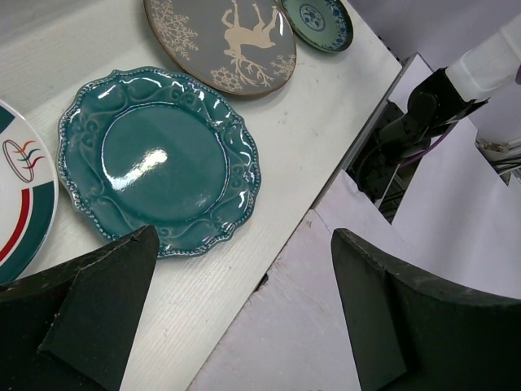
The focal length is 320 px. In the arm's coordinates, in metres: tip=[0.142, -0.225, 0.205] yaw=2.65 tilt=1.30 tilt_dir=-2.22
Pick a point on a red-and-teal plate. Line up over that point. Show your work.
Red-and-teal plate: pixel (28, 173)
Where the gripper would land: (153, 279)
Offset right in the image ≈ -0.119 m
Offset up in the image ≈ 0.079 m
Image right, in the arm's axes = (cos(yaw), sin(yaw)) = (cos(2.65), sin(2.65)) = (-0.882, 0.472)
Image up, in the arm's axes = (-sin(yaw), cos(yaw)) = (-0.472, -0.882)
Move = offset right × image right + offset up × image up = -0.119 × (-0.882, 0.472) + 0.079 × (-0.472, -0.882) = (0.068, -0.126) m
Goal = tip + move = (0.142, -0.225) + (0.068, -0.126) = (0.210, -0.351) m
Distance to move = √(0.068² + (-0.126)²) = 0.143 m
Already lined up (within 0.02 m)? 0.143 ≥ 0.02, so no
